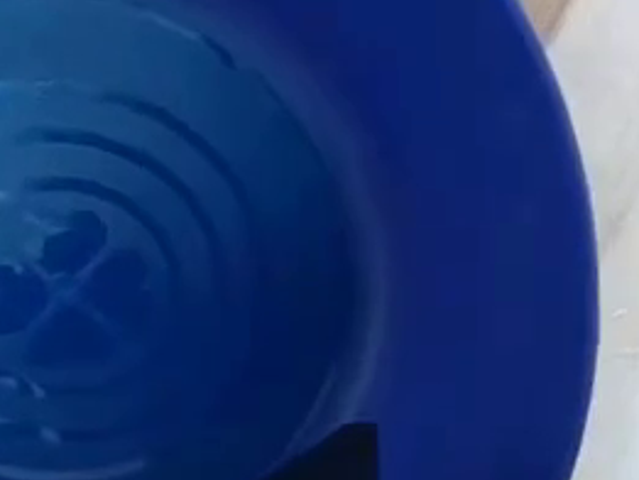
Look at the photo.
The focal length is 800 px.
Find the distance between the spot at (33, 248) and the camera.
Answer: It's 12.5 cm away.
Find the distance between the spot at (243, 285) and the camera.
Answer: It's 13.1 cm away.
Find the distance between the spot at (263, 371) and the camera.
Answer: It's 13.2 cm away.
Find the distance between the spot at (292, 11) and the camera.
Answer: It's 12.1 cm away.
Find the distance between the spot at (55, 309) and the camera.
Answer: It's 12.6 cm away.
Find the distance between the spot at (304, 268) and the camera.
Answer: It's 13.2 cm away.
